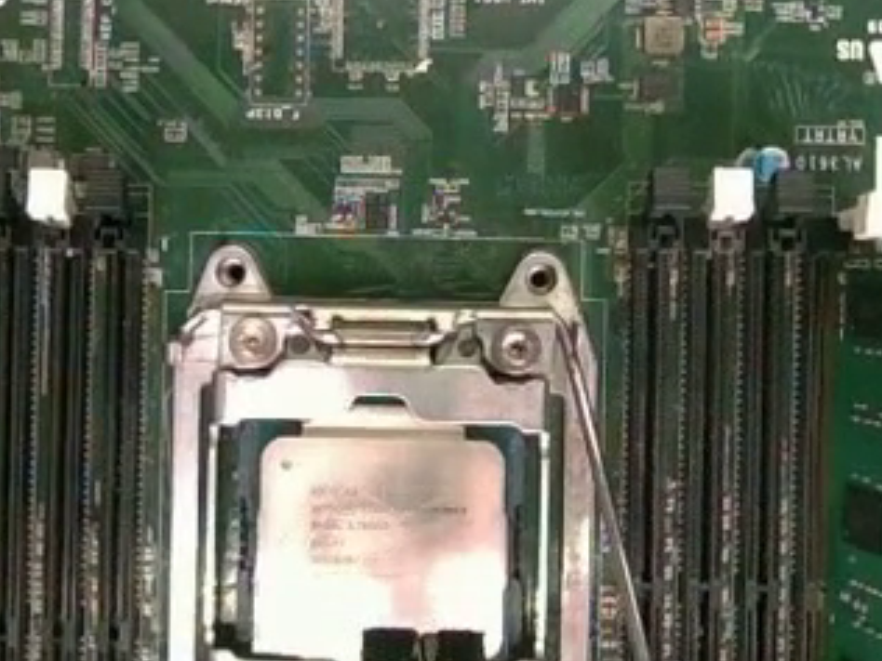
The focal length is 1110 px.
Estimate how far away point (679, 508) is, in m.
0.20
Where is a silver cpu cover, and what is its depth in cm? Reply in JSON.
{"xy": [380, 464], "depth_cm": 19.2}
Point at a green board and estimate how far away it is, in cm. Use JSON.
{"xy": [294, 87], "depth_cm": 20.3}
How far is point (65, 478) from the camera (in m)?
0.20
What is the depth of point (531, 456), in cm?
19.5
